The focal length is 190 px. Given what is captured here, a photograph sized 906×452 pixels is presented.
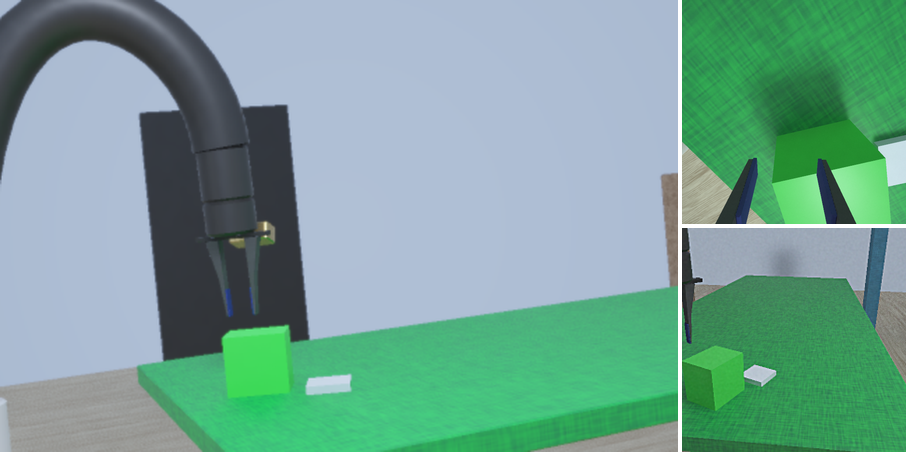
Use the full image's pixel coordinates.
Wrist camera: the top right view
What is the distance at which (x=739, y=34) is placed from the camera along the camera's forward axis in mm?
157

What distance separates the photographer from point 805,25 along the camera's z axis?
0.516 feet

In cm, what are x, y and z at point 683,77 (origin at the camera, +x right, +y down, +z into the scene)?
(-9.7, -3.0, 16.6)

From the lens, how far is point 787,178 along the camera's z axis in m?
0.12

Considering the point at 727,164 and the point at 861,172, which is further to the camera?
the point at 727,164

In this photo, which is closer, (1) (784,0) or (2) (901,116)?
(1) (784,0)

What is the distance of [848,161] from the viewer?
0.401 feet

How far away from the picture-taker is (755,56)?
163 millimetres

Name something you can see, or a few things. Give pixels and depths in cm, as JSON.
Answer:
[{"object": "block", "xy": [848, 171], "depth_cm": 11.9}, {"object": "tile", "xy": [903, 158], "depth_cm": 19.0}]

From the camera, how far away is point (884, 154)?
0.19 meters

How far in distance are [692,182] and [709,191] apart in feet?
0.32

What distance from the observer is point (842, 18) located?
15.7 centimetres

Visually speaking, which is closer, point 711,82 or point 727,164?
point 711,82

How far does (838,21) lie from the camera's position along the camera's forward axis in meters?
0.16

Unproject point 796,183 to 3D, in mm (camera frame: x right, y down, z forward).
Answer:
(1, 46, 120)

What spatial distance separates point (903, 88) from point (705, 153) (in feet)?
0.67

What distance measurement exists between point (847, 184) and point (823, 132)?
0.06m

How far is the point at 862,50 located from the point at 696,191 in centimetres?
108.3
